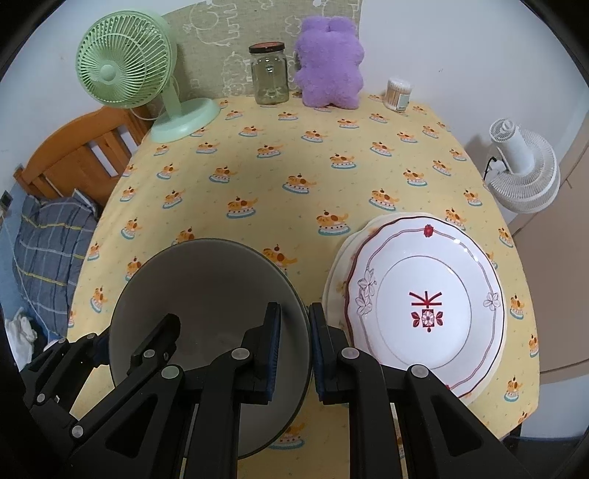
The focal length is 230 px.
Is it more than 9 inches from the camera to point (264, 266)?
nope
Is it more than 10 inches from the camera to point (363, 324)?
nope
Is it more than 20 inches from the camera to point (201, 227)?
nope
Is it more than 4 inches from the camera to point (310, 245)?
yep
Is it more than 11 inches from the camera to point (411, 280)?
nope
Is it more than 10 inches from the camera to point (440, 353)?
nope
